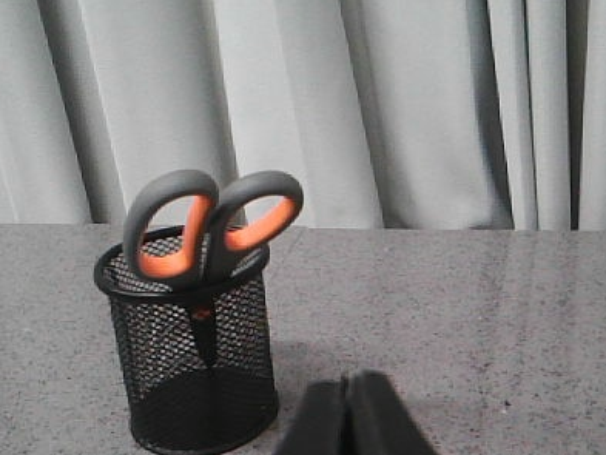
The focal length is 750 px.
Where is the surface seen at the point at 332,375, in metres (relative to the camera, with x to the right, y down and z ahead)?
(0.018, 0.089, 0.452)

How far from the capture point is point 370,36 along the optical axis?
0.634 metres

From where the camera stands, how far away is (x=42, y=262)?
65.4 cm

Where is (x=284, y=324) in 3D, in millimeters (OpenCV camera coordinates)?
(-12, 66, 514)

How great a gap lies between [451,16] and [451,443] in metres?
0.362

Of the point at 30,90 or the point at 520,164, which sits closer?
the point at 520,164

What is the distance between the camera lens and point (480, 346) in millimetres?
465

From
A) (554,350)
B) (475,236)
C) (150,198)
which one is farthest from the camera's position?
(475,236)

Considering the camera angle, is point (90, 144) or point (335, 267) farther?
point (90, 144)

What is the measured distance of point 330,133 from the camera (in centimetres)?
63.5

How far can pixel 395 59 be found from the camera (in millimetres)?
637

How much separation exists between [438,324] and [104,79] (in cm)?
36.8

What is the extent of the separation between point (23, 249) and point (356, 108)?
317 mm

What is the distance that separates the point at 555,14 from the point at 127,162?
1.280ft

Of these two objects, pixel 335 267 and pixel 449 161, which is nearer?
pixel 335 267

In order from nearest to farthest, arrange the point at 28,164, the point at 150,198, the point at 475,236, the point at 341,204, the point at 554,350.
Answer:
the point at 150,198 → the point at 554,350 → the point at 475,236 → the point at 341,204 → the point at 28,164

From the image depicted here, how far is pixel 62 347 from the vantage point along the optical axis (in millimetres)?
516

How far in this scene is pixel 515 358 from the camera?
44.8 cm

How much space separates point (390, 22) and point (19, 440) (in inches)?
16.42

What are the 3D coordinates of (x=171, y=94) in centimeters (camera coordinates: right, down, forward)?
(-11.4, -11.6, 67.3)

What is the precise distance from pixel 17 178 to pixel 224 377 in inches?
17.11

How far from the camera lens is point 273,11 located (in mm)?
608

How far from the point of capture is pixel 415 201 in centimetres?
68.4
